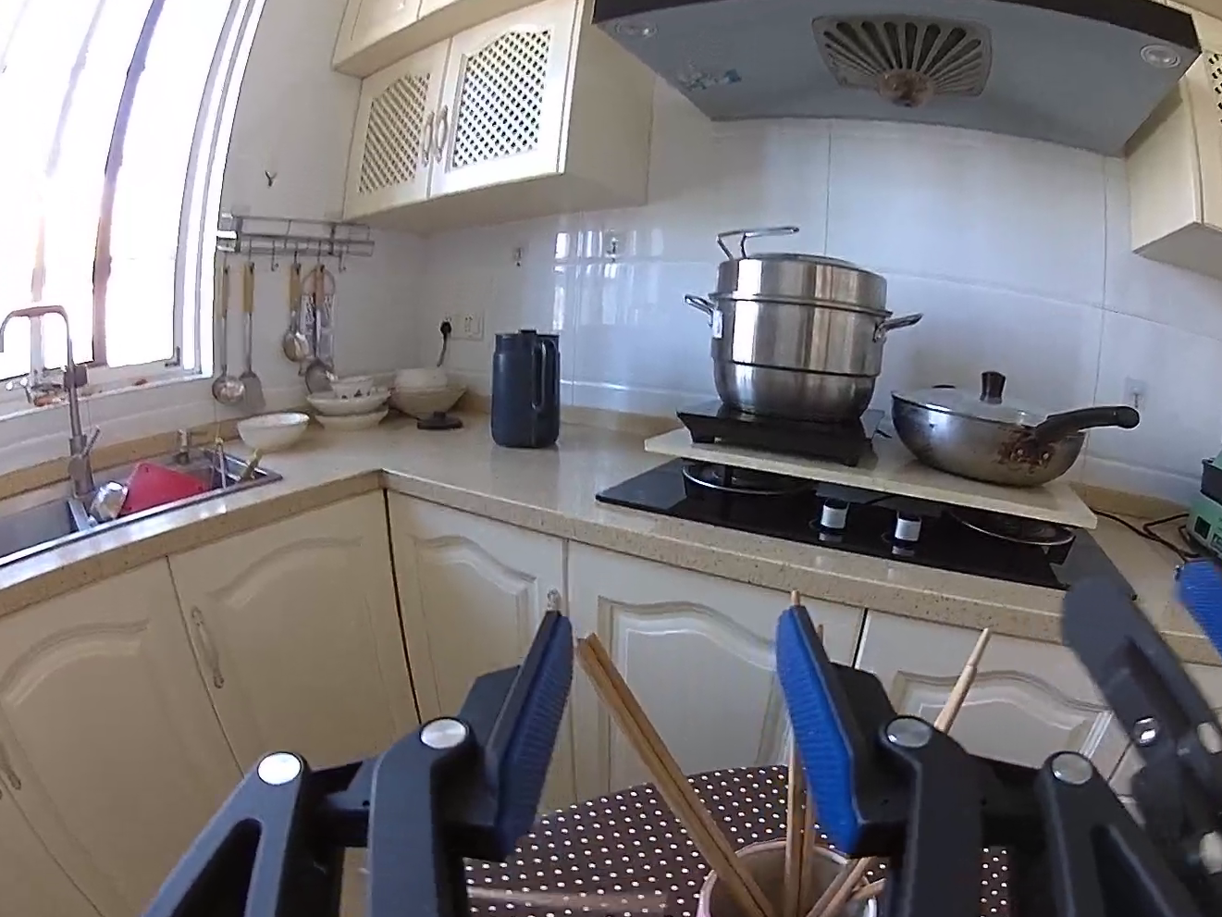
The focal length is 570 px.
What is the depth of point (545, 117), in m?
0.931
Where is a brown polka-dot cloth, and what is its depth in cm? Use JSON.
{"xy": [581, 848], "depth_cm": 33.9}
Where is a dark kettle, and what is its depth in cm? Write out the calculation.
Location: (524, 364)
Edges: (492, 387), (559, 389)
Size in the image = sqrt((559 - 492)**2 + (389 - 387)**2) = 67 px
Real size ~ 13.6 cm
Depth = focal length * real size / size in the image = 570 * 13.6 / 67 = 115.7 cm
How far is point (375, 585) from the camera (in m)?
0.937
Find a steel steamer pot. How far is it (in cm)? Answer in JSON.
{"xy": [802, 327], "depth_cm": 77.8}
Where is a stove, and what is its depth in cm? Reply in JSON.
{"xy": [709, 493], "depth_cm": 87.4}
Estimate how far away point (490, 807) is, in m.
0.065
